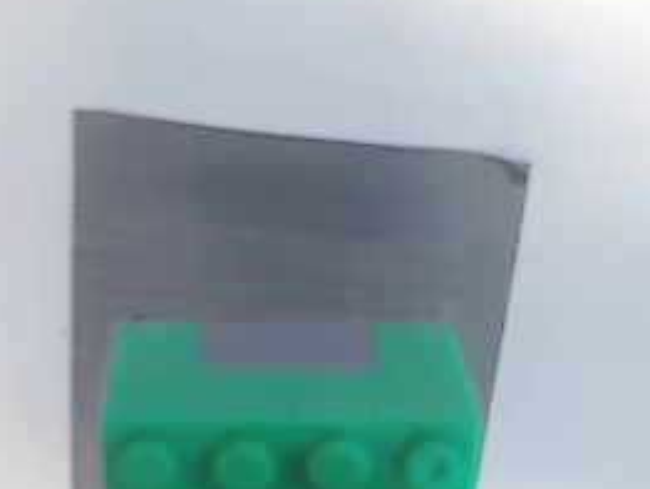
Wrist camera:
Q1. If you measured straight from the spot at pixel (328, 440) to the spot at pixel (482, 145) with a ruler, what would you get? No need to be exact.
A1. ~5 centimetres.

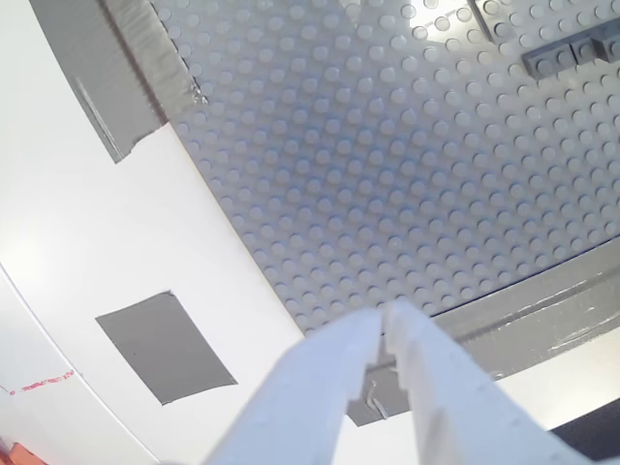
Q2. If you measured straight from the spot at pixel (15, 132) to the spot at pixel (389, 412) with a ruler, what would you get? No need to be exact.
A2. ~22 centimetres.

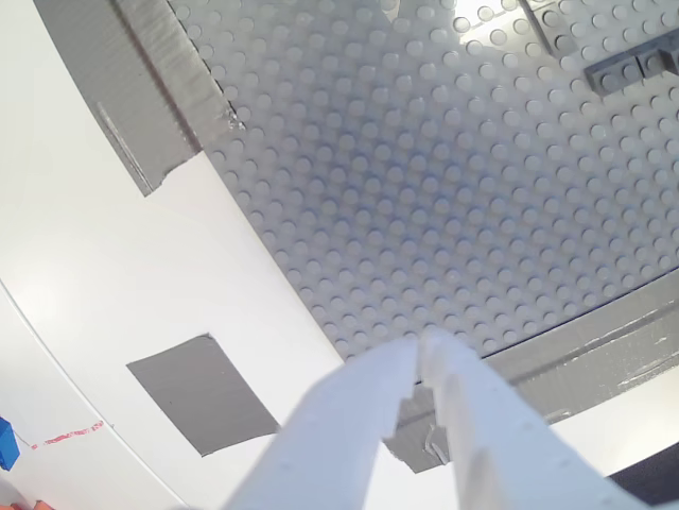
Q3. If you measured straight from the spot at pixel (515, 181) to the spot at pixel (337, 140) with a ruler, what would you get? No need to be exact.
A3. ~6 centimetres.

